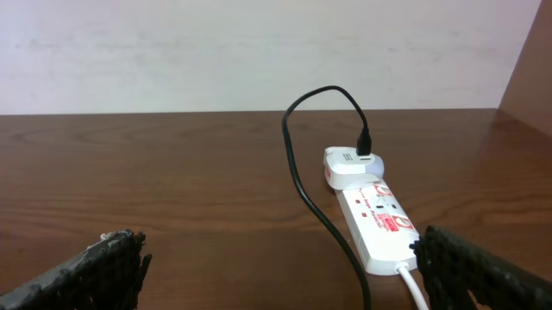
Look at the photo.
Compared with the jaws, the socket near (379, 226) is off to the right.
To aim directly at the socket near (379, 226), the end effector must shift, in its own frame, down.
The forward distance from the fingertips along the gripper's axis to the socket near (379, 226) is 0.166 m.
